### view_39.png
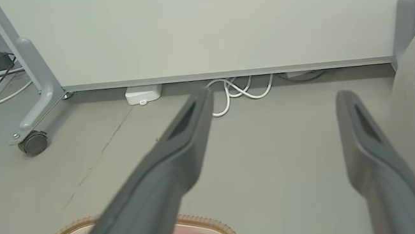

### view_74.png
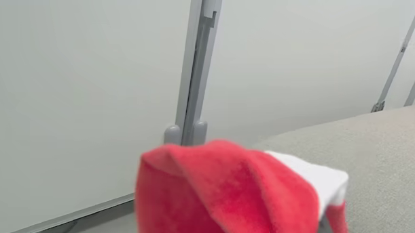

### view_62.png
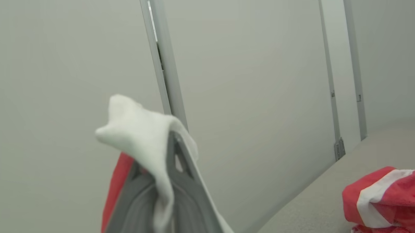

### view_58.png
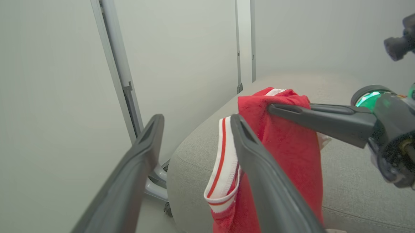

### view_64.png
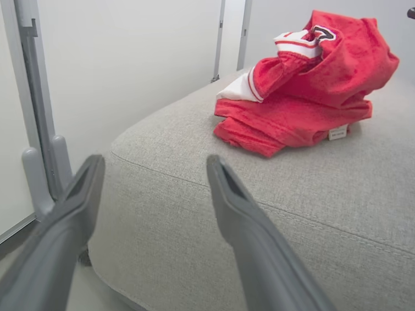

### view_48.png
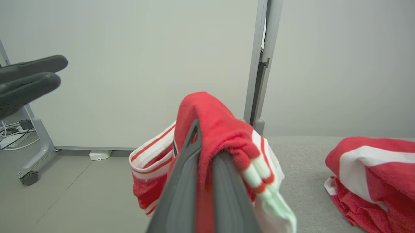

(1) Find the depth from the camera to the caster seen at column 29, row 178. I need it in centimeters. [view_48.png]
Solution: approx. 65.1 cm
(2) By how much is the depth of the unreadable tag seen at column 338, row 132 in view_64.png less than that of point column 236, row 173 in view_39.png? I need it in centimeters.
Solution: 31.0 cm
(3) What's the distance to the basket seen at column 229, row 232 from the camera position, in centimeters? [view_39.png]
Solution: approx. 41.4 cm
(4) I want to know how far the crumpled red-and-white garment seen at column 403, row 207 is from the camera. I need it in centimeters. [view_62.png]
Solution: approx. 45.9 cm
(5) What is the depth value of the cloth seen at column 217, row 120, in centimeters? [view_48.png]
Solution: approx. 8.7 cm
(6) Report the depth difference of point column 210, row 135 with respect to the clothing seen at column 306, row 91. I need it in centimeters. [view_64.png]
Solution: approx. 5.4 cm
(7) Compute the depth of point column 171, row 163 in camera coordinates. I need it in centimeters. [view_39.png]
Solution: approx. 8.2 cm
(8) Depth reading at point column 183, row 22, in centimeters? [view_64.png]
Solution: approx. 101.1 cm
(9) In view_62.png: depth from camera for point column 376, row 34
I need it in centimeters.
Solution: approx. 124.8 cm
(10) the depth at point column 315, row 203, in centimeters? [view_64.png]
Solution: approx. 28.4 cm
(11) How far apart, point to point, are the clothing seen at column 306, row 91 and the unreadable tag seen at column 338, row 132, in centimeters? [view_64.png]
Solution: approx. 8.4 cm
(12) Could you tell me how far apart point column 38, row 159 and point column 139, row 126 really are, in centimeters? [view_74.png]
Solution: approx. 18.7 cm
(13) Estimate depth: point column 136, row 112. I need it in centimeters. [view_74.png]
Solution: approx. 73.5 cm
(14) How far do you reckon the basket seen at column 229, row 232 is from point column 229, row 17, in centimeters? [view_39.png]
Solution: approx. 48.6 cm
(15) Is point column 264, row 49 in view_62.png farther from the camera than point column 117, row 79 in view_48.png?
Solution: yes
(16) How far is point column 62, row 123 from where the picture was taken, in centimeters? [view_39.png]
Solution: approx. 100.2 cm
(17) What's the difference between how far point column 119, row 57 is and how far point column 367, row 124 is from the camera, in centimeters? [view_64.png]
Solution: approx. 30.3 cm
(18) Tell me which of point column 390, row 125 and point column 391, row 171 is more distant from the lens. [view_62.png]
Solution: point column 390, row 125
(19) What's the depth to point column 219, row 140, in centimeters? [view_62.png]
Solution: approx. 89.8 cm
